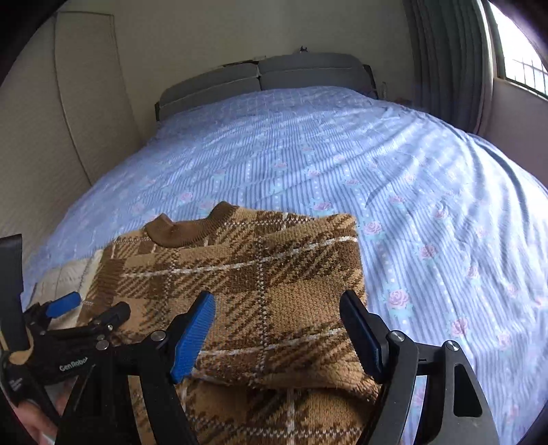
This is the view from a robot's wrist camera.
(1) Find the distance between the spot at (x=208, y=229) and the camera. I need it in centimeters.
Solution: about 23.3 cm
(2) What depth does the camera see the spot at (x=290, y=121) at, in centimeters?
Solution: about 59.9 cm
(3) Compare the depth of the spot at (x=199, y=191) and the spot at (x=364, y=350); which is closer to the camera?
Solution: the spot at (x=364, y=350)
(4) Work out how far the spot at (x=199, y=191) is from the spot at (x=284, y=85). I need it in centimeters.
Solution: about 144.7 cm
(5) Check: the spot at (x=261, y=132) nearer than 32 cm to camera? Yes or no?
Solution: no
